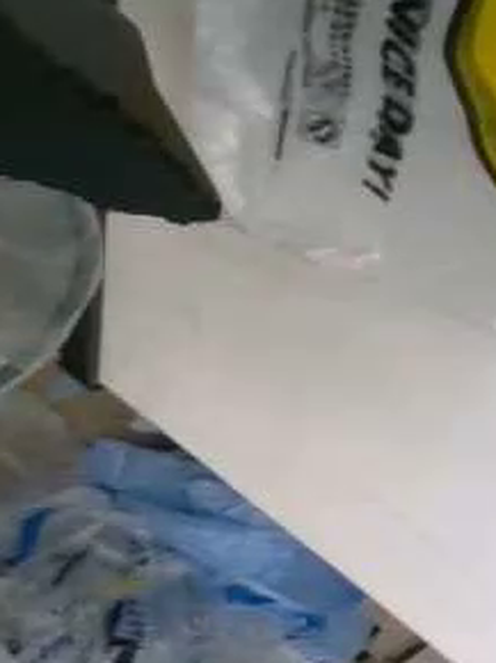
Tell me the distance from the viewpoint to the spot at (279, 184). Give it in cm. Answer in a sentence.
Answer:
The image puts the spot at (279, 184) at a depth of 47.2 cm.
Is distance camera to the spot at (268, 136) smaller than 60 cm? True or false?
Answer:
True
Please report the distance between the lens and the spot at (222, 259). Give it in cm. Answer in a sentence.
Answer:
In this image, the depth of the spot at (222, 259) is roughly 61.0 cm.
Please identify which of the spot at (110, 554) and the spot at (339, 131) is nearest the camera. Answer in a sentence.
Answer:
Of the two, the spot at (110, 554) and the spot at (339, 131), the one nearest the camera is the spot at (339, 131).
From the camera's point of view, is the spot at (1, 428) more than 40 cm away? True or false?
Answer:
True
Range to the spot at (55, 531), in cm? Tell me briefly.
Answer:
The scene depth at the spot at (55, 531) is 83.0 cm.
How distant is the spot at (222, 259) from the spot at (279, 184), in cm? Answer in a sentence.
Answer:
The distance of the spot at (279, 184) from the spot at (222, 259) is about 14.4 cm.
